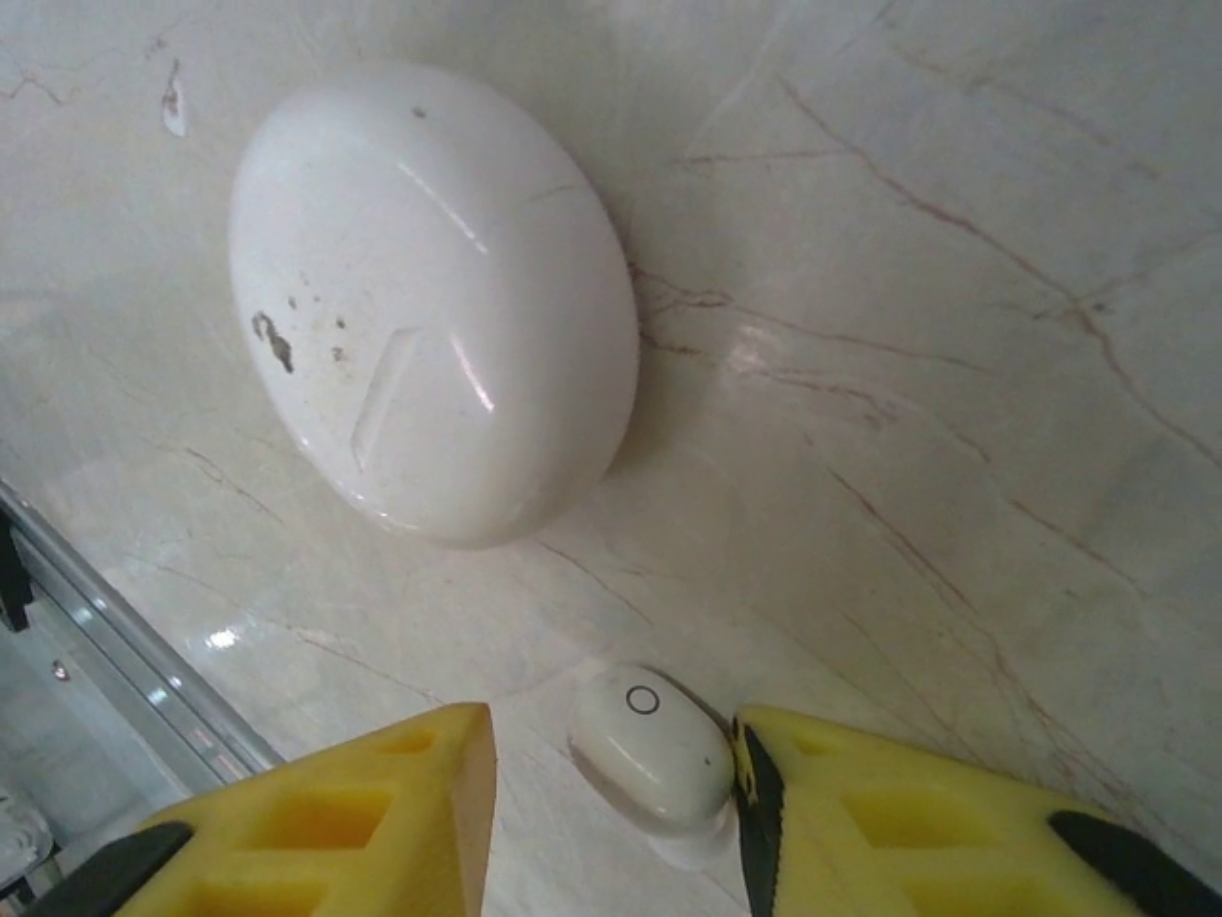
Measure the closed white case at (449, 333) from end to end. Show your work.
Physical size ≈ 4.5 cm
Opposite edges: (331, 75), (538, 524)
Size in the image = √((538 - 331)² + (524 - 75)²) = 494 px
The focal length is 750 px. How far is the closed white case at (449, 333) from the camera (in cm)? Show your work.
Distance = focal length × physical size / size in the image = 750 × 4.5 / 494 = 6.8 cm
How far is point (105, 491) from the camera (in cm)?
19.8
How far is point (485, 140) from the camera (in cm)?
6.2
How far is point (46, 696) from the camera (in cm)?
36.0
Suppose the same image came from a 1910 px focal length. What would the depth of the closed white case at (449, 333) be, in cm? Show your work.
Distance = focal length × physical size / size in the image = 1910 × 4.5 / 494 = 17.4 cm
